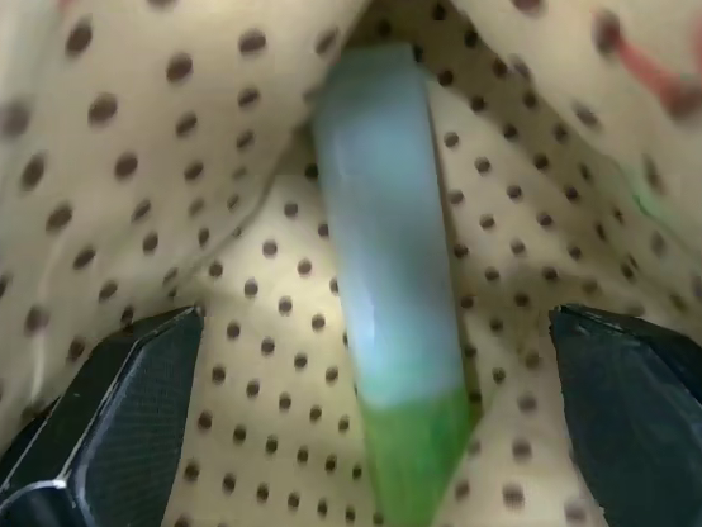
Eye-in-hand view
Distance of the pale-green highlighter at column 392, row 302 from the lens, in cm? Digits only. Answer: 11.2
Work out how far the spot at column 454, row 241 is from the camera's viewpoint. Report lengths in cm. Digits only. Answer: 12.3
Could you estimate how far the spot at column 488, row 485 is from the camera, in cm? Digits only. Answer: 10.2
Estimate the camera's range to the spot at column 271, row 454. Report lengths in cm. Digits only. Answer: 12.0
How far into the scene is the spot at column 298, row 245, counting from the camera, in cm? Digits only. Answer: 11.9
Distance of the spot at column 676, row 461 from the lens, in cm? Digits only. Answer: 6.6
